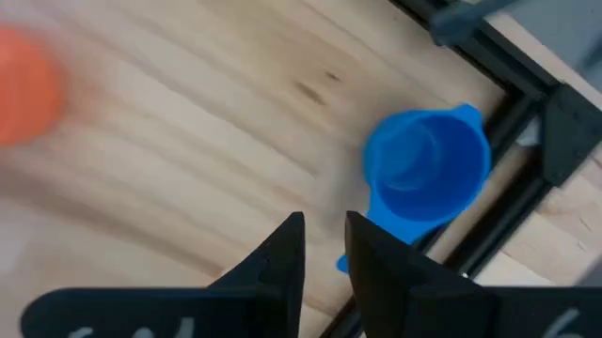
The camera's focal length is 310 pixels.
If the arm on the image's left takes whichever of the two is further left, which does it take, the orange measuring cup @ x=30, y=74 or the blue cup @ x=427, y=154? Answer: The orange measuring cup
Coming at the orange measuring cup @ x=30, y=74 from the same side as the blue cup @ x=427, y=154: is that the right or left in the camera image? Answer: Right
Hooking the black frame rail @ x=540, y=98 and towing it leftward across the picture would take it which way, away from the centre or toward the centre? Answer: Toward the centre
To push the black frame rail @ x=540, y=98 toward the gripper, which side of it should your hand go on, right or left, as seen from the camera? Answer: Right
